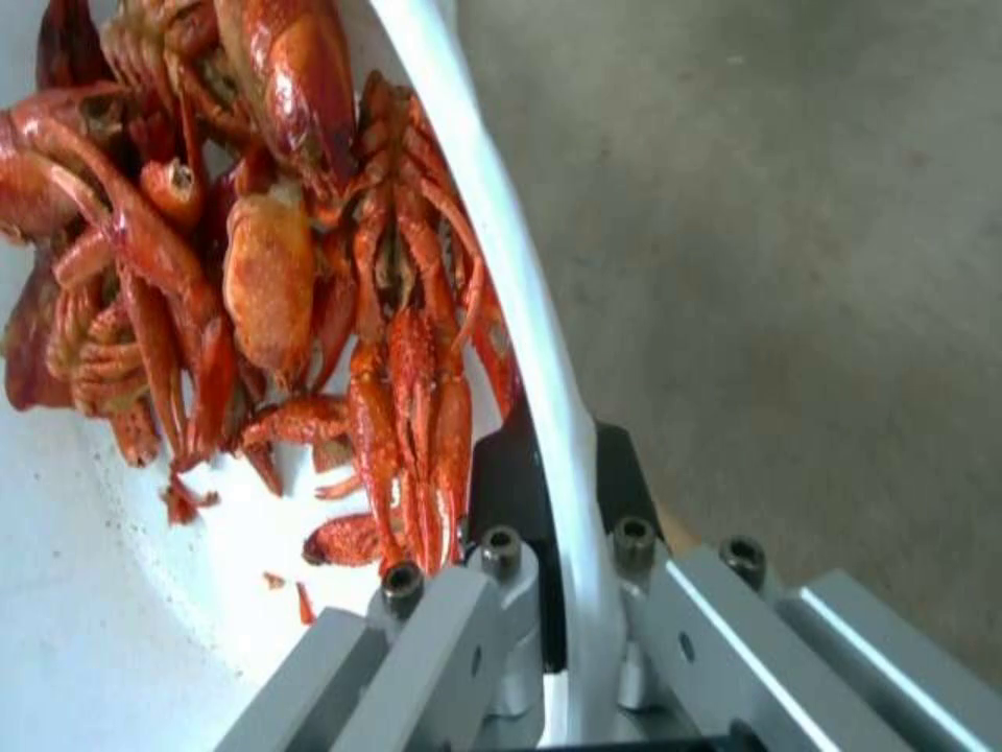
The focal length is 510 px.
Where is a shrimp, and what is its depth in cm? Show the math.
Location: (261, 262)
Opposite edges: (223, 282), (313, 289)
Size in the image = √((313 - 223)² + (289 - 282)²) = 90 px
Real size ≈ 2.2 cm
Depth = focal length · real size / size in the image = 510 · 2.2 / 90 = 12.5 cm
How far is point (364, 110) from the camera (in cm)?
13.5
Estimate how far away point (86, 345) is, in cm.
15.3
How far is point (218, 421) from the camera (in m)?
0.153
